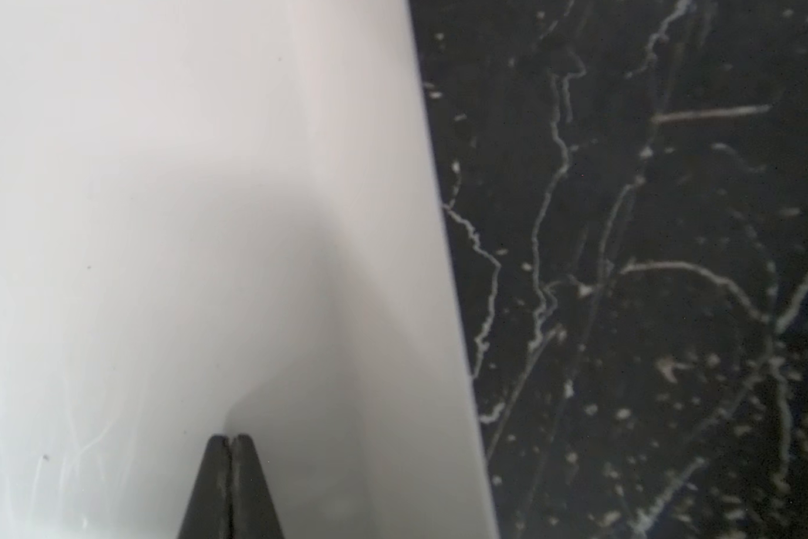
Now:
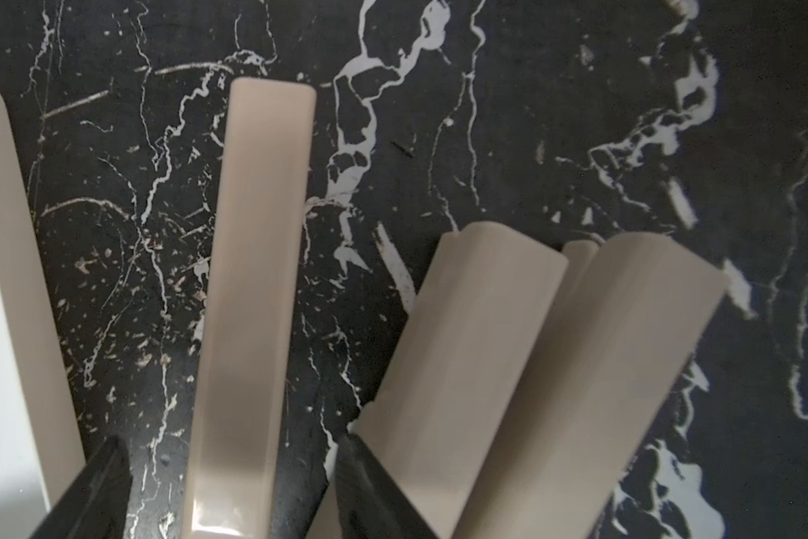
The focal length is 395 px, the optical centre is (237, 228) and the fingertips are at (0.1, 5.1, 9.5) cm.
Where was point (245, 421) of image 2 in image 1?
out of view
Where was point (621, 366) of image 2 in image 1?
out of view
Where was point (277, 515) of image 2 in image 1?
out of view
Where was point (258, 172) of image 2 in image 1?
out of view
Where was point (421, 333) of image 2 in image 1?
out of view
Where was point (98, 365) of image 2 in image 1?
[660, 525]
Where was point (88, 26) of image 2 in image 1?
out of view
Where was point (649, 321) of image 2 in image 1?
out of view
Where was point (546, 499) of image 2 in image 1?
out of view
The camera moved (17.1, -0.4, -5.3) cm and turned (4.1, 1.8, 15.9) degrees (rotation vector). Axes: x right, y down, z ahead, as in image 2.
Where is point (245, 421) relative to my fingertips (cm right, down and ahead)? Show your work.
Same point in image 1: out of view, so can't triangulate
Estimated depth ≈ 11.8 cm
Right of the camera ≈ 0.2 cm
Down from the camera ≈ 5.4 cm
Offset = (right, down, depth) − fingertips = (0.2, 5.4, 11.8) − (0.1, 5.1, 9.5) = (0.1, 0.3, 2.3) cm
Between the fingers? no
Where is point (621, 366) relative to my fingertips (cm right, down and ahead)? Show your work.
Same point in image 1: out of view, so can't triangulate
Estimated depth ≈ 11.5 cm
Right of the camera ≈ 11.2 cm
Down from the camera ≈ 3.7 cm
Offset = (right, down, depth) − fingertips = (11.2, 3.7, 11.5) − (0.1, 5.1, 9.5) = (11.1, -1.4, 2.0) cm
Between the fingers? no
